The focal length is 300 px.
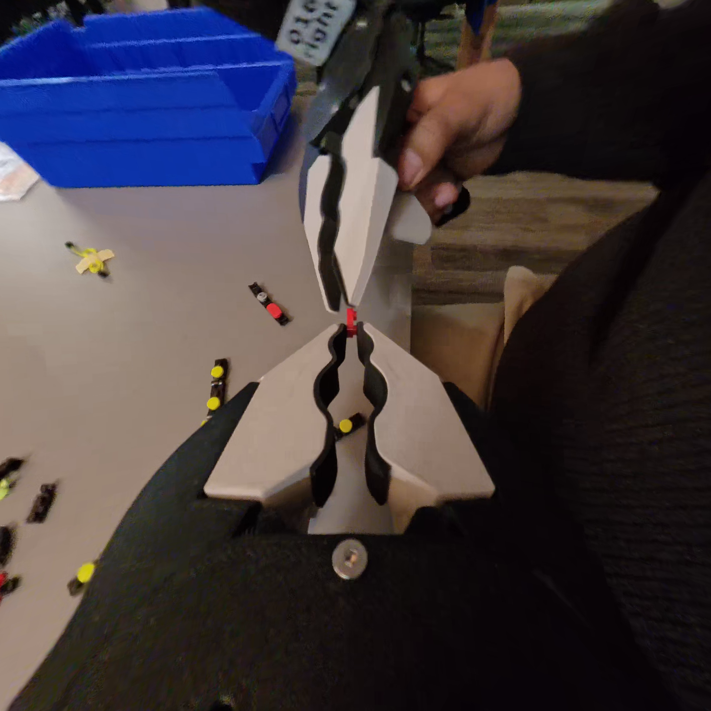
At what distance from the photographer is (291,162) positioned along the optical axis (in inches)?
14.38

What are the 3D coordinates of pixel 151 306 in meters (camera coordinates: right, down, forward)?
(-0.177, -0.043, 0.259)

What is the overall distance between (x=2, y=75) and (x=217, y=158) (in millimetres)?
251

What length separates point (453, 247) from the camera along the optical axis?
1.278 metres

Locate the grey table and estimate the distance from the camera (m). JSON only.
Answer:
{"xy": [154, 230], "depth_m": 0.313}

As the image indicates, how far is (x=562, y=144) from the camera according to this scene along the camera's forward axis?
20.7 centimetres

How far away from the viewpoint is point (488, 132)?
187mm

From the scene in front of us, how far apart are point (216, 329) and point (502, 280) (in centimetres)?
118.3

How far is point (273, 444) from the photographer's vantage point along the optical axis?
75mm

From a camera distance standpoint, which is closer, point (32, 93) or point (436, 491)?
point (436, 491)

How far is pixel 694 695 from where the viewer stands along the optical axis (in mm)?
97

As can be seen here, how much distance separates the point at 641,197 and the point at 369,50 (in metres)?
1.856

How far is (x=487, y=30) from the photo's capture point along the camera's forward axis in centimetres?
186.3

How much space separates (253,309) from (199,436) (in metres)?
0.189

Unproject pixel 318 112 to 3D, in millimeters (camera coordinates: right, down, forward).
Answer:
(-23, -151, 185)

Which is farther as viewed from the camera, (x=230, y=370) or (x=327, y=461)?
(x=230, y=370)

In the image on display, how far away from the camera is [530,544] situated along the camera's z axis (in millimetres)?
56

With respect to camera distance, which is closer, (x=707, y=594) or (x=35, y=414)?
(x=707, y=594)
